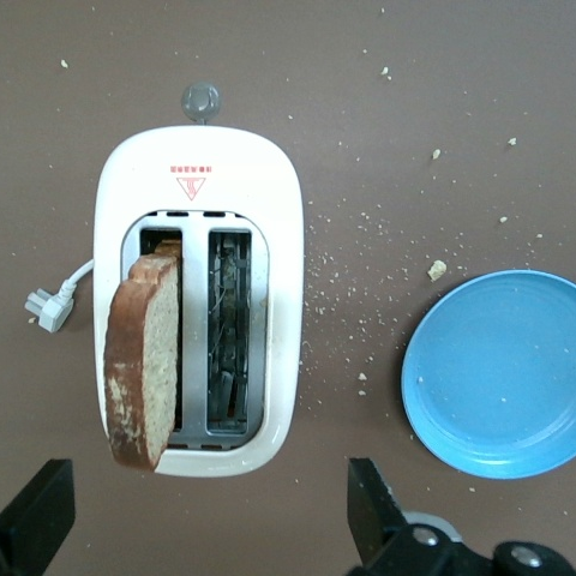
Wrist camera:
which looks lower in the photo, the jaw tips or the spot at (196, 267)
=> the jaw tips
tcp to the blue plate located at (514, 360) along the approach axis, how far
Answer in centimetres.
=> 27.1
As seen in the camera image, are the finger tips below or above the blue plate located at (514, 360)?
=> below
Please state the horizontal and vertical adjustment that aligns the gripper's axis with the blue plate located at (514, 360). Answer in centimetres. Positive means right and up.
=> [26.7, -2.6]
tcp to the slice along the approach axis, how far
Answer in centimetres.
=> 5.2
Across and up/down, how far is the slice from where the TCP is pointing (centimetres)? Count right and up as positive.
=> [-3.5, 4.1]
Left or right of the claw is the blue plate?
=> right
